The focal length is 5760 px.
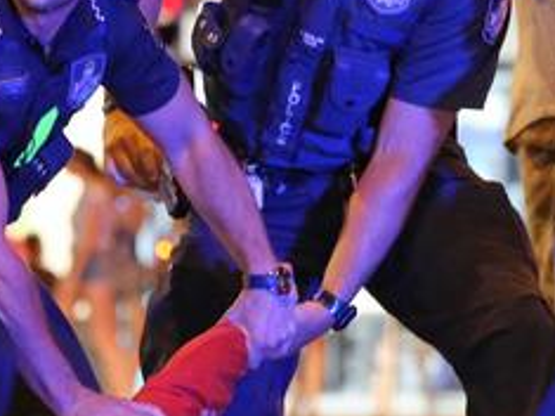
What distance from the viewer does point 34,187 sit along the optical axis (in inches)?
461

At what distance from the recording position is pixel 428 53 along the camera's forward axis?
1196cm

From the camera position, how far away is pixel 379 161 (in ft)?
39.2

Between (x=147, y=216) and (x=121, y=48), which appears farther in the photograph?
(x=147, y=216)

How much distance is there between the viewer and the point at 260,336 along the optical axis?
1149cm

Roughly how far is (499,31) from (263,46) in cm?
50

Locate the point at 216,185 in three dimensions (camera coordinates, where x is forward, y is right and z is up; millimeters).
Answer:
(11698, -125, 46)

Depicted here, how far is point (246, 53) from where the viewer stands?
1210 centimetres

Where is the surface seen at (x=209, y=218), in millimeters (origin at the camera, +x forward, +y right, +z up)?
(11790, -140, -22)

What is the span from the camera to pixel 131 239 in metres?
33.9

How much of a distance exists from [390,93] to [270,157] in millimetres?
331

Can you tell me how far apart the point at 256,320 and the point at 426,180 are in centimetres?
75

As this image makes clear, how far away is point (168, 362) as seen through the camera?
11682mm

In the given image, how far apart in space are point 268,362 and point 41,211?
3613 cm

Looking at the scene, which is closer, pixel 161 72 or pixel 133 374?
pixel 161 72

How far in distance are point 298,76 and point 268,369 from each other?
0.73 metres

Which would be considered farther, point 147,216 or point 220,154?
point 147,216

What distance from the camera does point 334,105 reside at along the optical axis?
11994mm

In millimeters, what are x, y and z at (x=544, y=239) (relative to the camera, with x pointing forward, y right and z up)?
(13252, 614, -73)

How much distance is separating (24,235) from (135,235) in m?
8.35

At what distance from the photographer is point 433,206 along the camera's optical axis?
39.6ft
